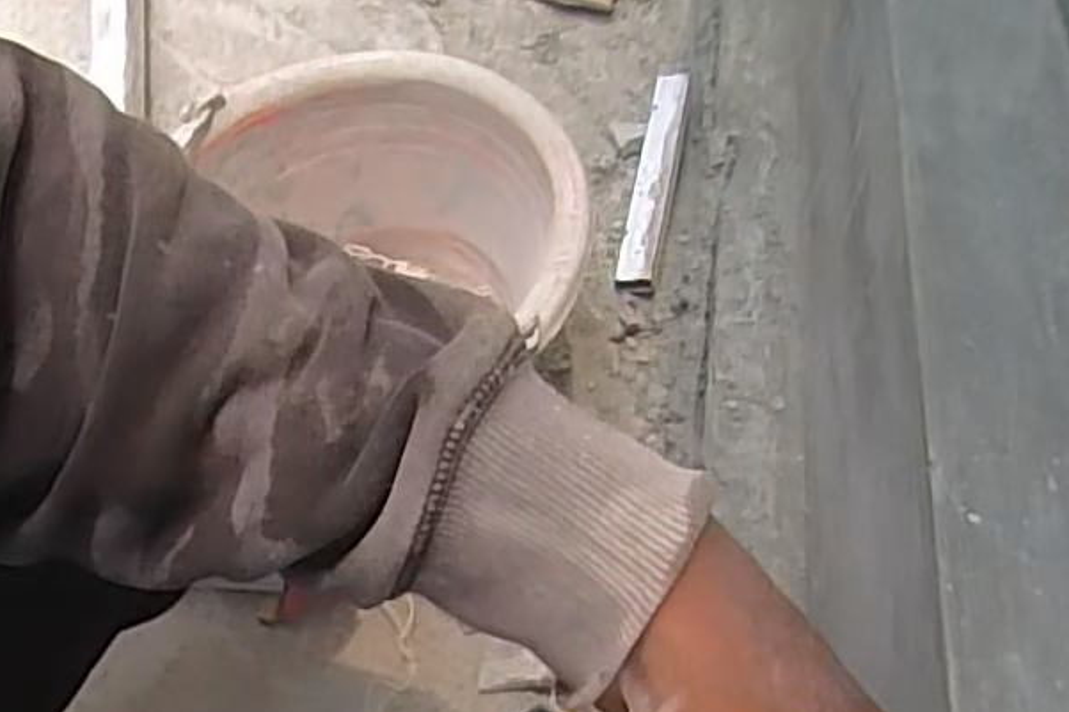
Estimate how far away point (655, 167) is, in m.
0.77
